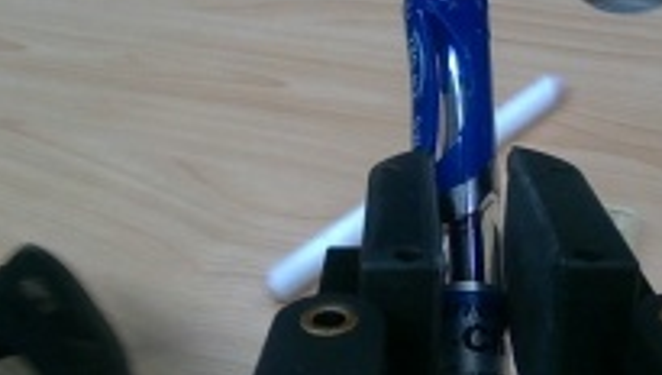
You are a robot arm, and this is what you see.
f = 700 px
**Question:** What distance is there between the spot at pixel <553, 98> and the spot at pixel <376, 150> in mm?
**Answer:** ~76 mm

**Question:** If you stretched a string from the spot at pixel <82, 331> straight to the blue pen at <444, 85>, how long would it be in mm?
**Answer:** Estimated: 136 mm.

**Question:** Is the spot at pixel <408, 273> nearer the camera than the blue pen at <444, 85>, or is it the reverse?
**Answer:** The spot at pixel <408, 273> is closer.

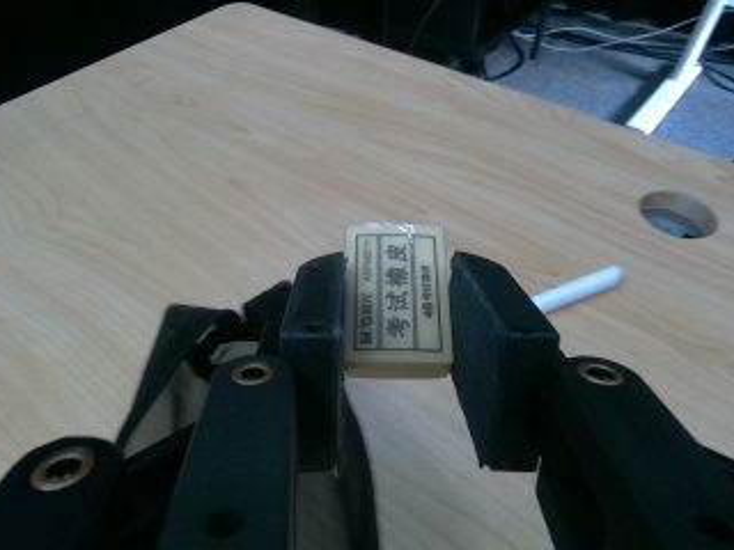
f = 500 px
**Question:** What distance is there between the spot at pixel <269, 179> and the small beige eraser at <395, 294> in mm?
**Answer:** ~309 mm

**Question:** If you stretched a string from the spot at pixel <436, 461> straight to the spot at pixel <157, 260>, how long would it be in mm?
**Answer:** Estimated: 220 mm.

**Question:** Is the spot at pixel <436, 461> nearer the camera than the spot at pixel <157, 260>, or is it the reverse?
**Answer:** The spot at pixel <436, 461> is closer.

